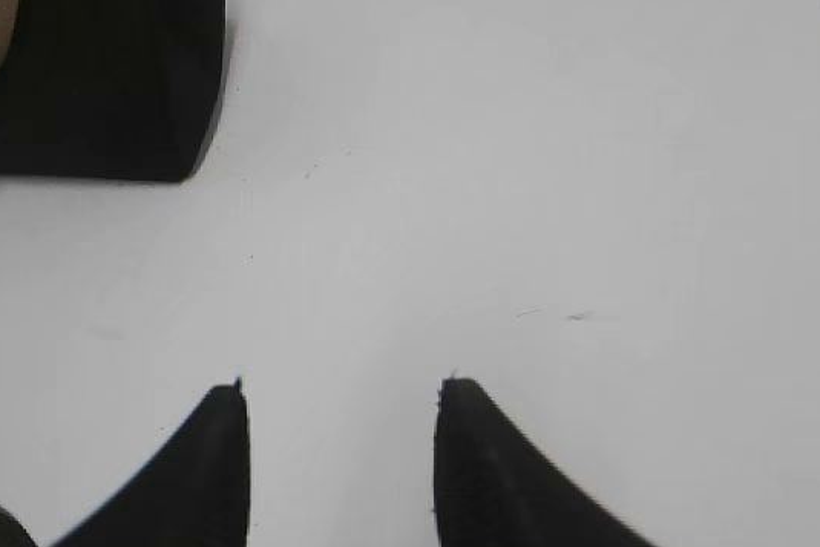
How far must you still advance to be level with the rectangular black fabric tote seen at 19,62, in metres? 0.285 metres along the approach axis.
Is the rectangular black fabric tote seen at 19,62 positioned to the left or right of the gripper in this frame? Hmm, left.
